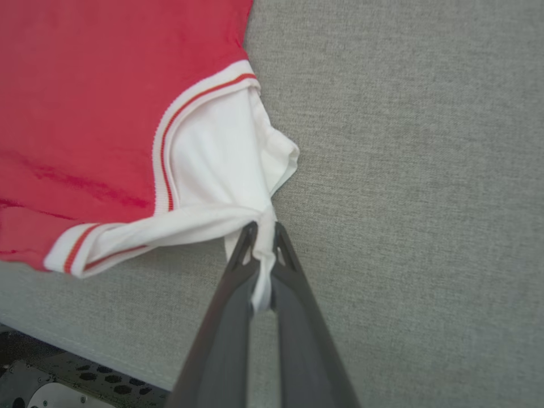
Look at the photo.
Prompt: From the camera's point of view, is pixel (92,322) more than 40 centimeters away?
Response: No.

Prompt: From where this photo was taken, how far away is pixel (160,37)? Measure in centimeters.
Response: 16.6 centimeters.

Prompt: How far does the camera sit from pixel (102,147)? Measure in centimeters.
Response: 15.8 centimeters.

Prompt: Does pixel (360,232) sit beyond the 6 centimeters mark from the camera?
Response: Yes.

